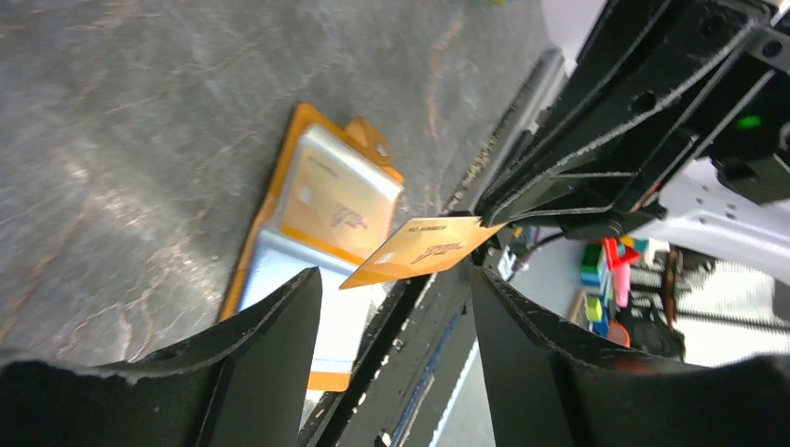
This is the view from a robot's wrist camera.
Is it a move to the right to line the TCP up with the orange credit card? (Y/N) Y
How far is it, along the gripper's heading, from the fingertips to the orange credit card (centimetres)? 2.8 cm
